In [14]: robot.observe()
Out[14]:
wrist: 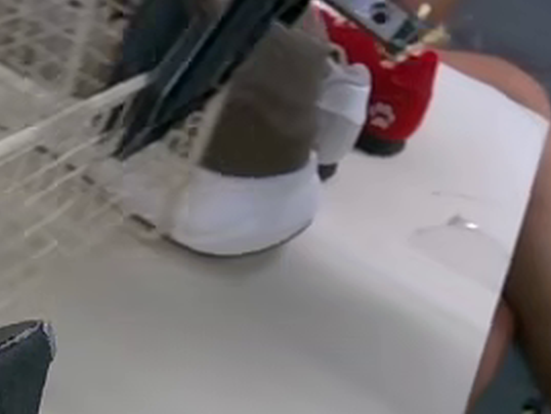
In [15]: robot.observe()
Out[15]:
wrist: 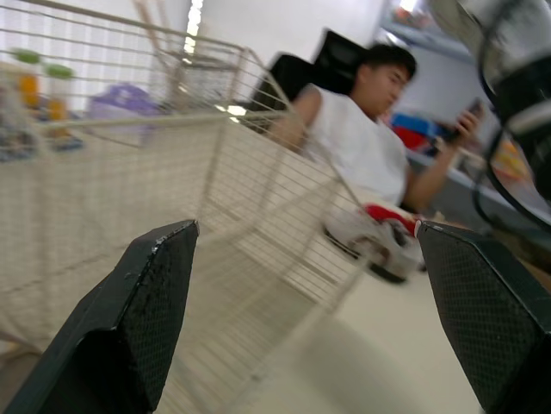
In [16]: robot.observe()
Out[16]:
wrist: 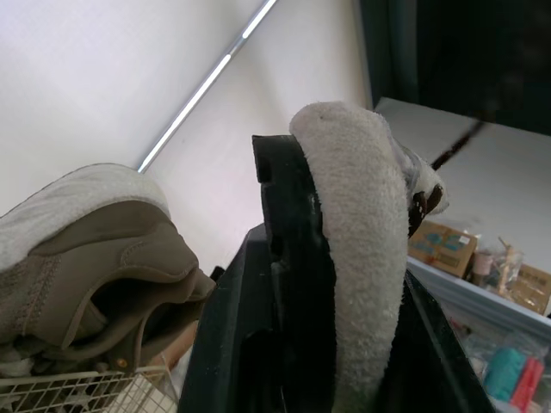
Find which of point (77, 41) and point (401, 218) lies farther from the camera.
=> Point (77, 41)
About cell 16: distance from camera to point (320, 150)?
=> 2.7 inches
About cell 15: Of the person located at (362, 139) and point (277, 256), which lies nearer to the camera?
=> Point (277, 256)
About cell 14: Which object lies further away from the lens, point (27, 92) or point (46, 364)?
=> Point (27, 92)
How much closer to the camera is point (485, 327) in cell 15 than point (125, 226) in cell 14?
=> 12.8 inches
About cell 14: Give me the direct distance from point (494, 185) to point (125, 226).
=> 12.1 inches
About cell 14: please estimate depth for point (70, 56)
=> 14.9 inches
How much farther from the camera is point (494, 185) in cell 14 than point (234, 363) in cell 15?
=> 11.6 inches
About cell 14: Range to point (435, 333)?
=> 16.5 inches
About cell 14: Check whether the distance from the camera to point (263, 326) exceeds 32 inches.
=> No
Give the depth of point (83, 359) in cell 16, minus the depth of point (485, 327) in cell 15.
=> 6.0 inches
